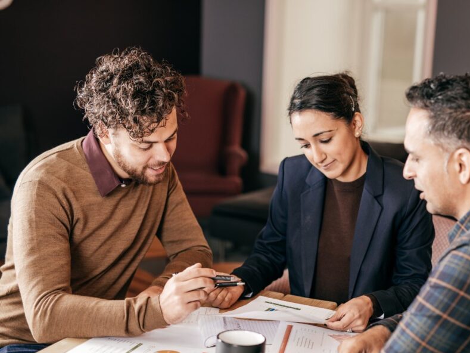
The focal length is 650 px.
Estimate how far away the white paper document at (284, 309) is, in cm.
174.3
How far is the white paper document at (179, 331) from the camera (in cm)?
155.3
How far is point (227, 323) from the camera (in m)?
1.600
